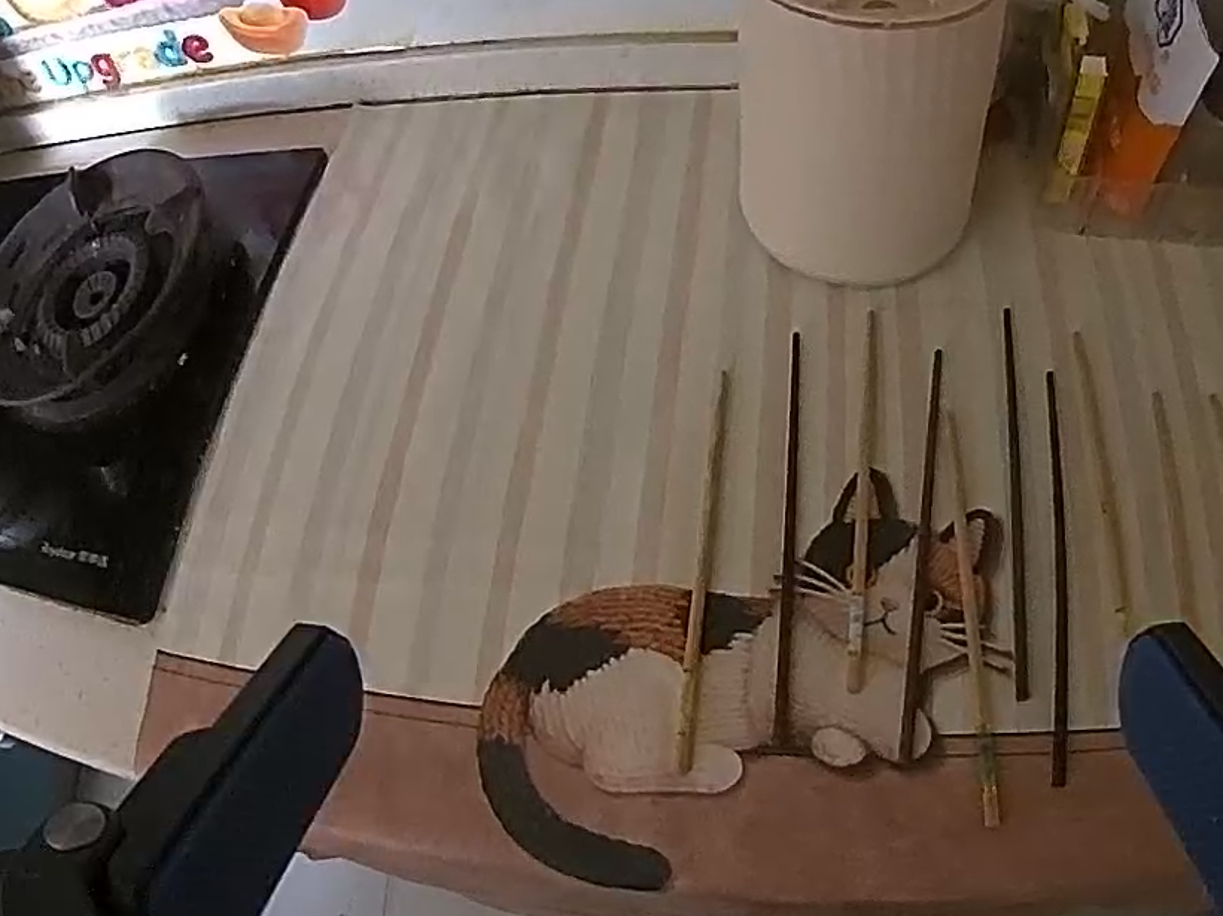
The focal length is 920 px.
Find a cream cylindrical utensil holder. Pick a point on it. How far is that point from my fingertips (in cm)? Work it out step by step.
Where the fingertips would meet: at (733, 599), depth ~ 13.1 cm
Cream cylindrical utensil holder: at (867, 90), depth ~ 46.1 cm
Ahead = object depth - fingertip depth = 46.1 - 13.1 = 33.0 cm
Right of the fingertips ~ 6.9 cm
Down from the fingertips ~ -17.7 cm
Distance = sqrt(ahead**2 + right**2 + down**2) = sqrt(33.0**2 + 6.9**2 + (-17.7)**2) = 38.1 cm
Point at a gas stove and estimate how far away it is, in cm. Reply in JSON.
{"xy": [76, 306], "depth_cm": 60.1}
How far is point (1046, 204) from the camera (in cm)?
62.1
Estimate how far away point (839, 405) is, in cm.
55.2
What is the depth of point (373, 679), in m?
0.466
